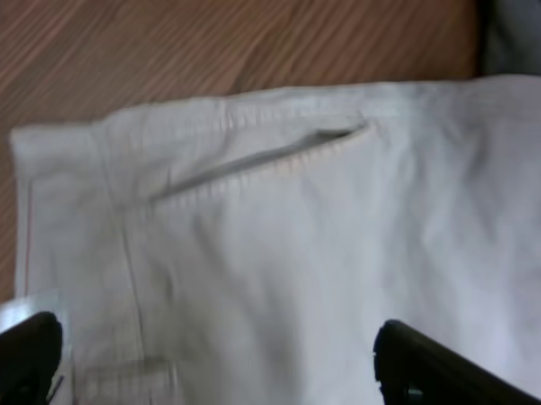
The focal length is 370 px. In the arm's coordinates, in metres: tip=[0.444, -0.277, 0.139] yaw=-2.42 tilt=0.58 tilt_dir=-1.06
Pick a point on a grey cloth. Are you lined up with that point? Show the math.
Grey cloth: at (531, 26)
Spot straight below the gripper: (190, 284)
Error right in the picture: about 0.236 m
Error up in the picture: about 0.177 m
Picture right, in the arm's axes = (cos(yaw), sin(yaw)) = (cos(-2.42), sin(-2.42)) = (-0.751, -0.661)
Picture up, in the arm's axes = (-sin(yaw), cos(yaw)) = (0.661, -0.751)
Move = error right * picture right + error up * picture up = 0.236 * (-0.751, -0.661) + 0.177 * (0.661, -0.751) = (-0.060, -0.289) m
Target = tip + move = (0.444, -0.277) + (-0.060, -0.289) = (0.384, -0.566) m
Length of the move = sqrt((-0.060)^2 + (-0.289)^2) = 0.295 m
Lined up (within 0.02 m)? 0.295 >= 0.02, so no
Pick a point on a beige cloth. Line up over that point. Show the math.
Beige cloth: at (233, 269)
Spot straight below the gripper: (190, 284)
Error right in the picture: about 0.024 m
Error up in the picture: about 0.009 m
Picture right, in the arm's axes = (cos(yaw), sin(yaw)) = (cos(-2.42), sin(-2.42)) = (-0.751, -0.661)
Picture up, in the arm's axes = (-sin(yaw), cos(yaw)) = (0.661, -0.751)
Move = error right * picture right + error up * picture up = 0.024 * (-0.751, -0.661) + 0.009 * (0.661, -0.751) = (-0.012, -0.023) m
Target = tip + move = (0.444, -0.277) + (-0.012, -0.023) = (0.432, -0.300) m
Length of the move = sqrt((-0.012)^2 + (-0.023)^2) = 0.026 m
Lined up already (within 0.02 m)? 0.026 >= 0.02, so no
